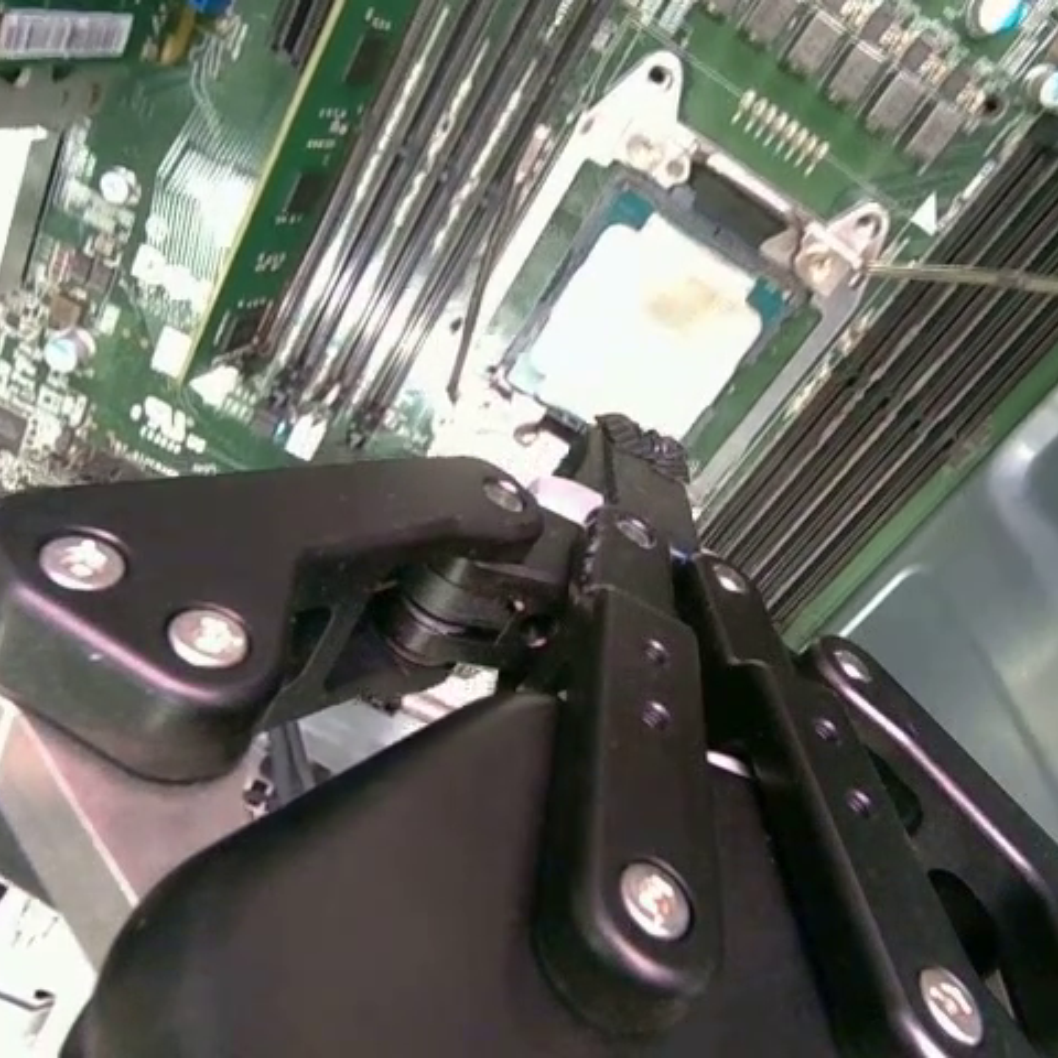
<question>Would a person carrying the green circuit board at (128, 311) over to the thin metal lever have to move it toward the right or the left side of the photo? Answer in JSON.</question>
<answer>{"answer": "right"}</answer>
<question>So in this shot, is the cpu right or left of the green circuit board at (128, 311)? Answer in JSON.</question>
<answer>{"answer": "right"}</answer>
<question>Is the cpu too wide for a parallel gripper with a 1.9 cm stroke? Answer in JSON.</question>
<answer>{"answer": true}</answer>
